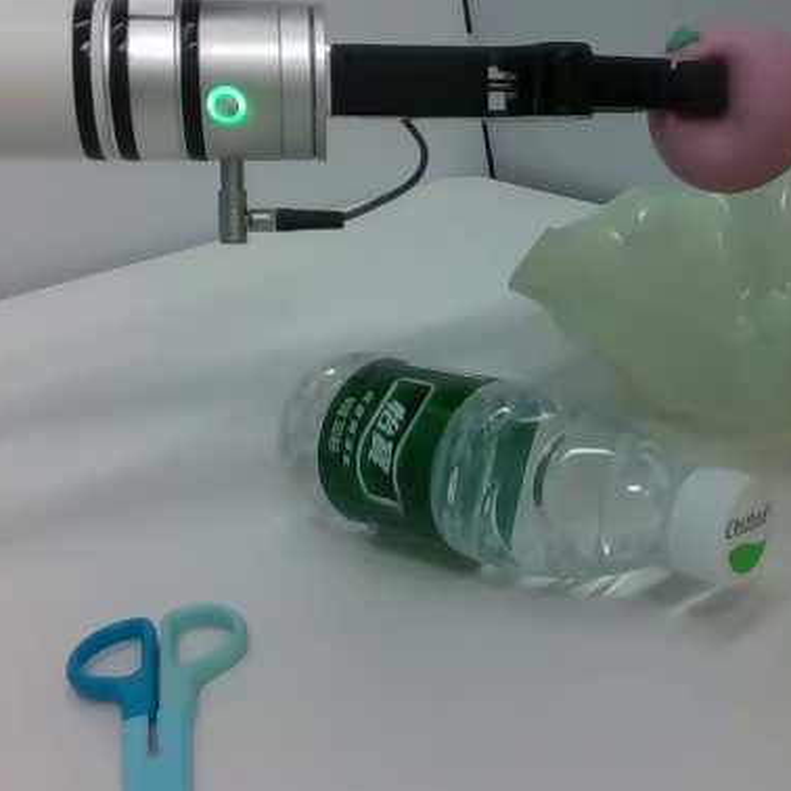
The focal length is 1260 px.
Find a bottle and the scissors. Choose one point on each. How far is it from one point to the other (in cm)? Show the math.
Bottle: at (484, 467), depth: about 38.2 cm
Scissors: at (149, 702), depth: about 36.1 cm
Difference in the image plane: about 11.3 cm
Depth difference = 38.2 - 36.1 = 2.1 cm
Straight-line distance = sqrt(difference in the image plane^2 + depth difference^2) = sqrt(11.3^2 + 2.1^2) = 11.5 cm
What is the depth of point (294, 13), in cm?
41.8
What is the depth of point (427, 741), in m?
0.34
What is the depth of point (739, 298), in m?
0.60
